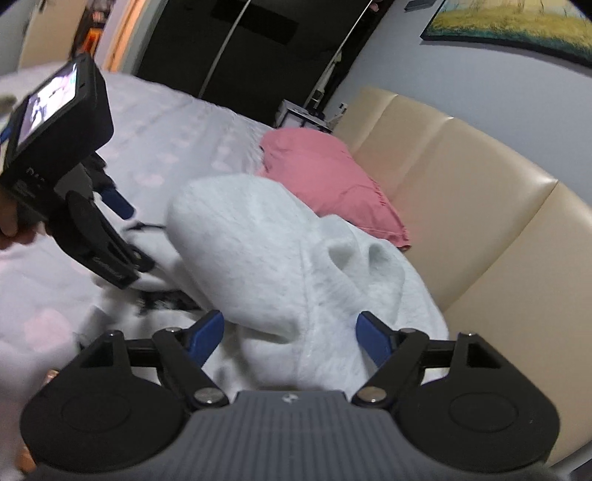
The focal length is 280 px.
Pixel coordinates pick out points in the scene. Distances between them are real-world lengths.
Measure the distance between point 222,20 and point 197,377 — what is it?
2.547 metres

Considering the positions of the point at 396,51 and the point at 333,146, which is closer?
the point at 333,146

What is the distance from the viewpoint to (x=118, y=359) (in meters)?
0.064

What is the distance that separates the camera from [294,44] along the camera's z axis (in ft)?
6.041

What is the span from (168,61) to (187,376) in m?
2.633

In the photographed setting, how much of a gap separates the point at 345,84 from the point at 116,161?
79.46 inches

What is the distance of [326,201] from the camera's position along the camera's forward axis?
2.343 feet

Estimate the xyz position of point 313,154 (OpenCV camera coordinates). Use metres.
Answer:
(0.066, -0.311, 0.854)

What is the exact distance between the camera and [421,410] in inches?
1.90

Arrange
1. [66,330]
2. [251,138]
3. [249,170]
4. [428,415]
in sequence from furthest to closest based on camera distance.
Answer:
1. [251,138]
2. [249,170]
3. [66,330]
4. [428,415]

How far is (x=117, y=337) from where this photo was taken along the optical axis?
76 millimetres

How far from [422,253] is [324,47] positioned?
2089 mm

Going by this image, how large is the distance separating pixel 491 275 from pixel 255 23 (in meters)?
2.378

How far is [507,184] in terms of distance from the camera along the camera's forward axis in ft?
1.616

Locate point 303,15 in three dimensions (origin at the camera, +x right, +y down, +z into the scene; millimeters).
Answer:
(90, -1935, 1659)

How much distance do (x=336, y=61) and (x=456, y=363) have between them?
8.417 ft

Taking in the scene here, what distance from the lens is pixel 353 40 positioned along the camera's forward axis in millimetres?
1854

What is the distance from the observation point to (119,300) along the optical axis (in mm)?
296

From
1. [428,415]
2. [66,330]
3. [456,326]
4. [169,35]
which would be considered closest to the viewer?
[428,415]

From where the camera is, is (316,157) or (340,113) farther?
(340,113)

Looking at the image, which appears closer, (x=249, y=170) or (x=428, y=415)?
(x=428, y=415)

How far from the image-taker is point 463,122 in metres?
0.671

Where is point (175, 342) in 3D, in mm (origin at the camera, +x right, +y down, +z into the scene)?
(-38, 30, 80)
